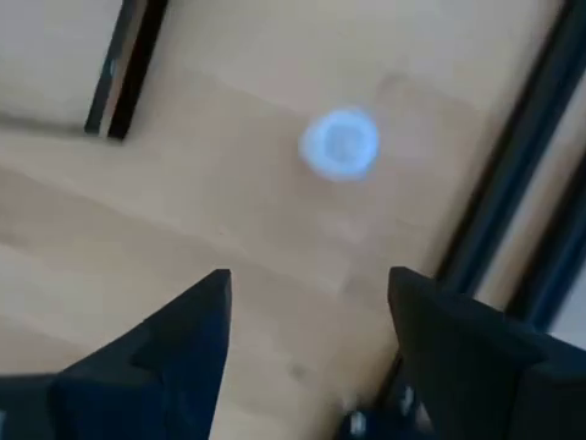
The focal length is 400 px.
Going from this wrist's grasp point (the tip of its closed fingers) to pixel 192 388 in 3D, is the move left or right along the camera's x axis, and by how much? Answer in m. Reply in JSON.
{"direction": "left", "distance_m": 0.024}

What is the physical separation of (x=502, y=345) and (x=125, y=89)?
9.26 inches

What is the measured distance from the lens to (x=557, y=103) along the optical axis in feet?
0.78

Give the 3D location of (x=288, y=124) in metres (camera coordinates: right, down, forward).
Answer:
(-0.003, -0.059, 0.242)

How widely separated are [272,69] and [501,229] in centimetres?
17.0

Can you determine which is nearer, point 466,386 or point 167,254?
point 466,386

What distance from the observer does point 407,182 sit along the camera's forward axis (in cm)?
25.2

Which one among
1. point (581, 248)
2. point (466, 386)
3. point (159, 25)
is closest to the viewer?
point (466, 386)

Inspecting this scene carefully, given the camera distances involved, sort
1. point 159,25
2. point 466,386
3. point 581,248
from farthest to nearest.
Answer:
1. point 581,248
2. point 159,25
3. point 466,386

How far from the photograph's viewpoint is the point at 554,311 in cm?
25.1

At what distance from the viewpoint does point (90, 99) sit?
186 mm

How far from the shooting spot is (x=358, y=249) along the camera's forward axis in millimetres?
257

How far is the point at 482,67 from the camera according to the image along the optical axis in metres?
0.24

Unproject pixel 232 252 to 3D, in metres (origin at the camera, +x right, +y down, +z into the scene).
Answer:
(-0.039, 0.021, 0.252)

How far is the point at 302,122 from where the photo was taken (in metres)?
0.24

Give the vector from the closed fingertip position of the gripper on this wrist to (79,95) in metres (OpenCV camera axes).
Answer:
(-0.109, -0.077, 0.076)

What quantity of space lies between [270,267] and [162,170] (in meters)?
0.09

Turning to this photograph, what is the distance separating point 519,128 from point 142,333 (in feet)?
0.81

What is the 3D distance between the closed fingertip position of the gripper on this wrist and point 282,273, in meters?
0.15

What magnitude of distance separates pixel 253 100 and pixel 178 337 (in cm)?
19.6

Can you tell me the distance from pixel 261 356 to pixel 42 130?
0.20 meters

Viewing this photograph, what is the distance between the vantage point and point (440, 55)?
241mm

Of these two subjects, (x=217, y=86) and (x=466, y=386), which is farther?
(x=217, y=86)

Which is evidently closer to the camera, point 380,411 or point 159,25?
point 159,25

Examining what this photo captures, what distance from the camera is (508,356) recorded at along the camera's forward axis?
0.06m

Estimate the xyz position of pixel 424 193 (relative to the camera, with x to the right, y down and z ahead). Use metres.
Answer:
(0.083, -0.017, 0.254)

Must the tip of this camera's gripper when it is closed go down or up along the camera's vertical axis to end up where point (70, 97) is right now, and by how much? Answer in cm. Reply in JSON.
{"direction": "up", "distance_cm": 7.7}
